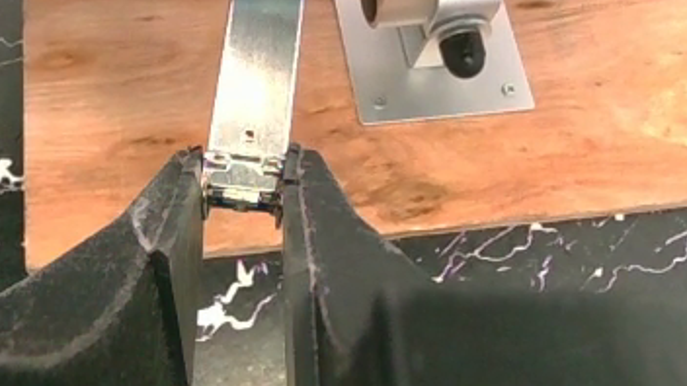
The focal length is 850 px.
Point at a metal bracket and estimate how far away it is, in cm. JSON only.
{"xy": [408, 90], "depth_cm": 45.5}
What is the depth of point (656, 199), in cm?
45.1
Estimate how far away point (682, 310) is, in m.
0.03
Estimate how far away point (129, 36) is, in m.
0.45
